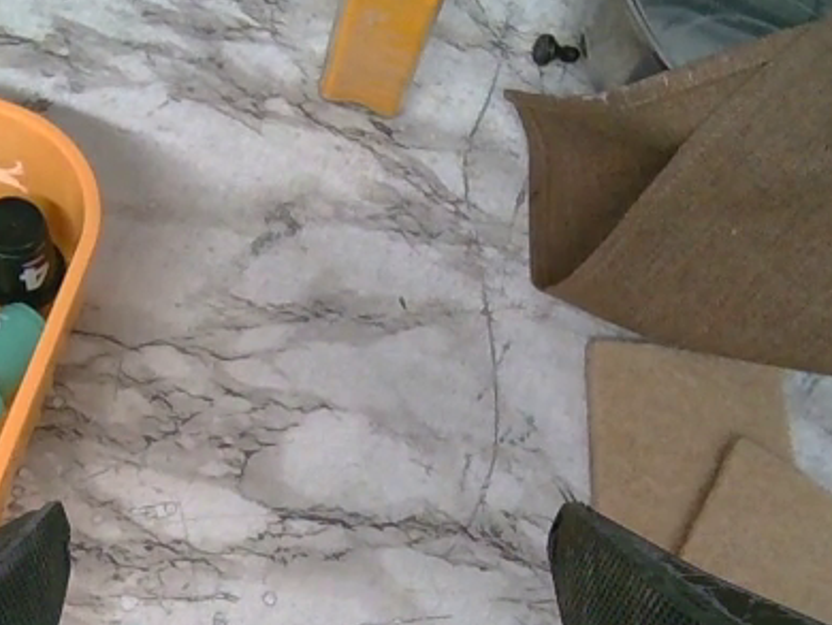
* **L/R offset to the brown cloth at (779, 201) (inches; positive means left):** -8
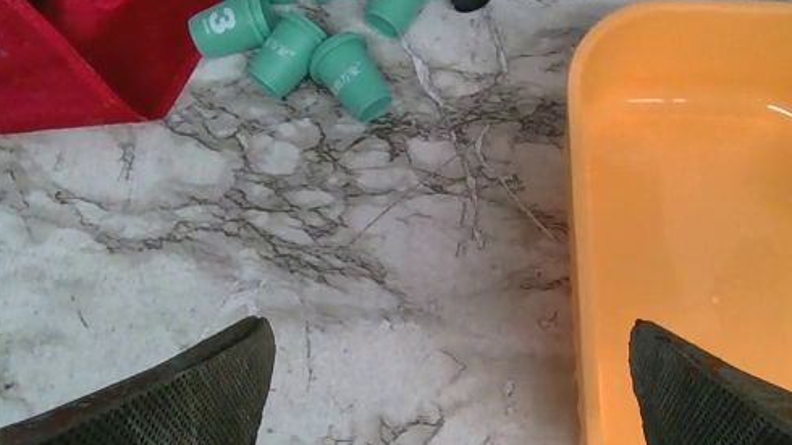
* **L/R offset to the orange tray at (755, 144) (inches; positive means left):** -7
